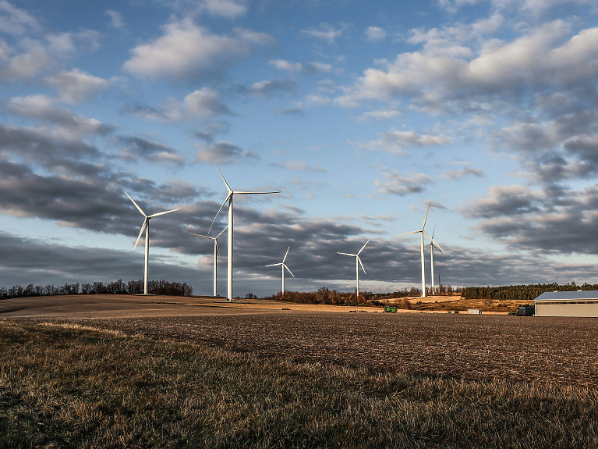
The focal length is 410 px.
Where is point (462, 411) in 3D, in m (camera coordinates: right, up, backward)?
(4.07, -4.66, -10.30)

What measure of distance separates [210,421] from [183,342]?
18.8 metres

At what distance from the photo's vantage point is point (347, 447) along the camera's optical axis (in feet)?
25.3

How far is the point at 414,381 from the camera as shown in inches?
567

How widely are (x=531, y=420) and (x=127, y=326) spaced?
4040cm

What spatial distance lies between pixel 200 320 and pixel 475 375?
4560 centimetres

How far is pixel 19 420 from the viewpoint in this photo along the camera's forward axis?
9.52 metres

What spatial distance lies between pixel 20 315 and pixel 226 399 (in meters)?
78.0

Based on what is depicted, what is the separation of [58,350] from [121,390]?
11.5 m

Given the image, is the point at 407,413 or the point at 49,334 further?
the point at 49,334

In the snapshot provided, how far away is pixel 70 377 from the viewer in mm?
14227

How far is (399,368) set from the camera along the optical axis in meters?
18.3

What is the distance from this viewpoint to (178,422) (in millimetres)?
9151

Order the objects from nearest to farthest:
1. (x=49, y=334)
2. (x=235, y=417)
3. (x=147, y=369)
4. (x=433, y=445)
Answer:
(x=433, y=445) < (x=235, y=417) < (x=147, y=369) < (x=49, y=334)

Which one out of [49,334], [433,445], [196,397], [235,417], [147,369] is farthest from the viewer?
[49,334]

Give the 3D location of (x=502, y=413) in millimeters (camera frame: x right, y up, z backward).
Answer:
(5125, -4766, -10447)

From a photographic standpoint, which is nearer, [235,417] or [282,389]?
[235,417]

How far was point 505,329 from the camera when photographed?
51.6 m

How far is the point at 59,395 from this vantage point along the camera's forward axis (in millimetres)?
11837

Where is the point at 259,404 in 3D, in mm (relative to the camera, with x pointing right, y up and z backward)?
(-1010, -4584, -10525)

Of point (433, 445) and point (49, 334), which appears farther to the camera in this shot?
point (49, 334)

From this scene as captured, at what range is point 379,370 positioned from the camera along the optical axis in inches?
691

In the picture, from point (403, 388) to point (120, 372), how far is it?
1007cm
